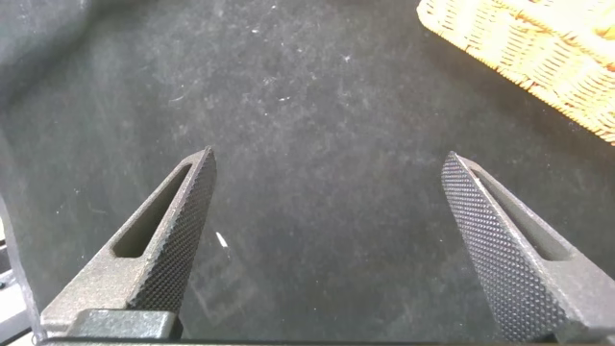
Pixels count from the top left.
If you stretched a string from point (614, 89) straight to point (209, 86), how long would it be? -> ~0.335 meters
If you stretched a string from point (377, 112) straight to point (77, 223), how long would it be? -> ~0.323 meters
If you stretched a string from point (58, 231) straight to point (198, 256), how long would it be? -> ~0.172 meters
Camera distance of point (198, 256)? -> ~0.278 meters
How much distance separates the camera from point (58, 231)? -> ~0.326 meters
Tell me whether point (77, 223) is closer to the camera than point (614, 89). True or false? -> False
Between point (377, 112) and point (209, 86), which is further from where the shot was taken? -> Point (209, 86)
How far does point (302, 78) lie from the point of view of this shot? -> ~0.309 meters
